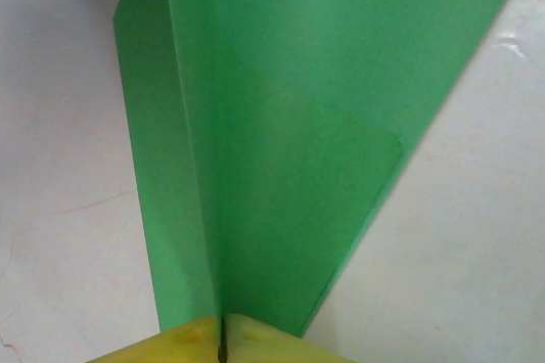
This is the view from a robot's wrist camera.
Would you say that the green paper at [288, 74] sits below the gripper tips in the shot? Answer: no
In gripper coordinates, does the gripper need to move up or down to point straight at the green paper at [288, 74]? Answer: up
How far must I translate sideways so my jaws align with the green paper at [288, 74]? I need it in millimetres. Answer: right 15 mm
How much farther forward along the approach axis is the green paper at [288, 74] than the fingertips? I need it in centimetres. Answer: approx. 3.0 cm
